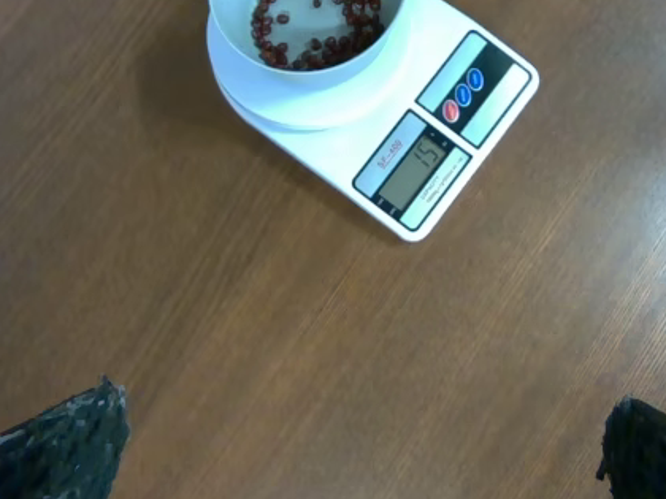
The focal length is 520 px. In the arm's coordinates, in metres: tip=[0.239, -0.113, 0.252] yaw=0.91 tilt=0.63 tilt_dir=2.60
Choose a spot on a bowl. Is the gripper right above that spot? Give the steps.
Bowl: at (233, 2)
Spot straight below the gripper: (404, 352)
Offset right in the image: about -0.109 m
Offset up in the image: about 0.222 m
Image right, in the arm's axes = (cos(yaw), sin(yaw)) = (cos(0.91), sin(0.91)) = (0.614, 0.790)
Image up, in the arm's axes = (-sin(yaw), cos(yaw)) = (-0.790, 0.614)
Move = offset right * image right + offset up * image up = -0.109 * (0.614, 0.790) + 0.222 * (-0.790, 0.614) = (-0.242, 0.050) m
Goal = tip + move = (0.239, -0.113) + (-0.242, 0.050) = (-0.003, -0.063) m
Length of the move = sqrt((-0.242)^2 + 0.050^2) = 0.247 m
Lined up (within 0.02 m)? 0.247 >= 0.02, so no
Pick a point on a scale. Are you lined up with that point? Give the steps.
Scale: at (395, 133)
Spot straight below the gripper: (404, 352)
Offset right in the image: about -0.006 m
Offset up in the image: about 0.148 m
Image right, in the arm's axes = (cos(yaw), sin(yaw)) = (cos(0.91), sin(0.91)) = (0.614, 0.790)
Image up, in the arm's axes = (-sin(yaw), cos(yaw)) = (-0.790, 0.614)
Move = offset right * image right + offset up * image up = -0.006 * (0.614, 0.790) + 0.148 * (-0.790, 0.614) = (-0.121, 0.086) m
Goal = tip + move = (0.239, -0.113) + (-0.121, 0.086) = (0.118, -0.027) m
Length of the move = sqrt((-0.121)^2 + 0.086^2) = 0.148 m
Lined up (within 0.02 m)? 0.148 >= 0.02, so no
